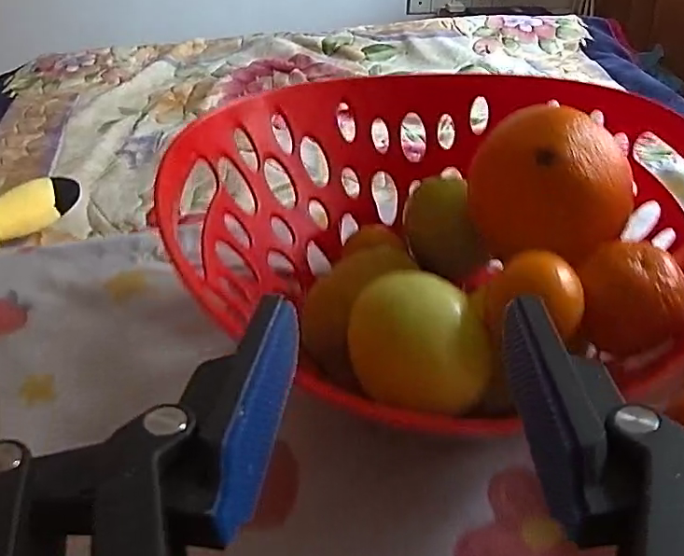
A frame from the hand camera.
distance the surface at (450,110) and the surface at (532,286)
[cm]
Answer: 17.0
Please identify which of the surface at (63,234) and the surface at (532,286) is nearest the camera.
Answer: surface at (532,286)
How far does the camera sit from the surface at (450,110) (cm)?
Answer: 31.8
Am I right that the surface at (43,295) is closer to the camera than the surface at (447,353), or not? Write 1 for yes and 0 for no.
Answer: 0
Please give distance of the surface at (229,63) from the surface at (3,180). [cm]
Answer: 56.8
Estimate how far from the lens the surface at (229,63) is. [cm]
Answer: 114.6
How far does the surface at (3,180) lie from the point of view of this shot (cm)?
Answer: 77.2
